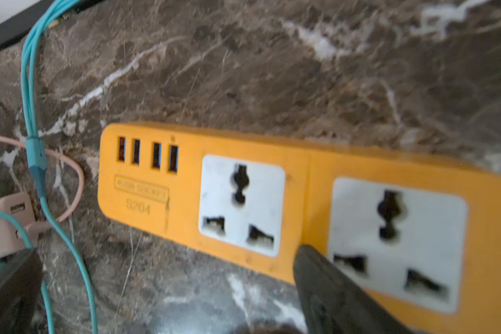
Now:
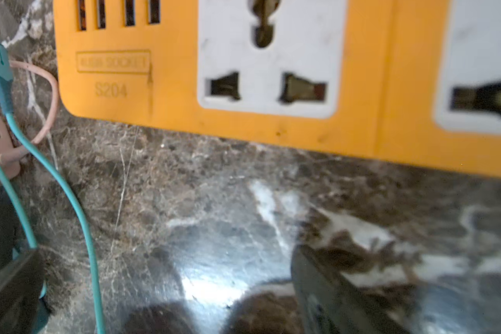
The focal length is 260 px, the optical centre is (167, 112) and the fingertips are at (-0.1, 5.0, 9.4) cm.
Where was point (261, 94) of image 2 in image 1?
[238, 234]
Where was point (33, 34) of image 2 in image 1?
[67, 131]
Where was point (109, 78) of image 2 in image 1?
[137, 198]
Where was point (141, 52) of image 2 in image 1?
[162, 188]
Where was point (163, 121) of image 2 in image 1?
[174, 236]
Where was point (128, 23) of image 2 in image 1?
[154, 165]
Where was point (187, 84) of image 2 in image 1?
[192, 217]
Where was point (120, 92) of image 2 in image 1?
[145, 210]
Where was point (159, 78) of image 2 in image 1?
[173, 208]
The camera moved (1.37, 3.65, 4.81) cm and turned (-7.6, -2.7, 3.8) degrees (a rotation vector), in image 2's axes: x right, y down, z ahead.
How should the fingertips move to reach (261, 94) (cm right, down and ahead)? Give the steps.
Match in image 1: (238, 234)
Lens distortion: small, but non-square pixels can throw off triangulation
Depth by eye ≈ 6.8 cm
Right of the camera = (x − centre x) × depth / focal length = (261 − 167) × 6.8 / 260 = 2.5 cm
Down from the camera = (y − centre y) × depth / focal length = (94 − 112) × 6.8 / 260 = -0.5 cm
From the fingertips = (right, down, depth) − fingertips = (2.5, -0.5, 6.8) − (-0.1, 5.0, 9.4) = (2.6, -5.5, -2.6) cm
Would the fingertips close on that exact spot? no
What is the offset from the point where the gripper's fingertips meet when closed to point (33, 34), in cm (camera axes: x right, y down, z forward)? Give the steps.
Match in image 1: (67, 131)
Lens distortion: small, but non-square pixels can throw off triangulation
Depth by eye ≈ 15.7 cm
Right of the camera ≈ -8.1 cm
Down from the camera ≈ -4.4 cm
From the fingertips = (right, down, depth) − fingertips = (-8.1, -4.4, 15.7) − (-0.1, 5.0, 9.4) = (-8.0, -9.4, 6.3) cm
Would the fingertips close on that exact spot? no
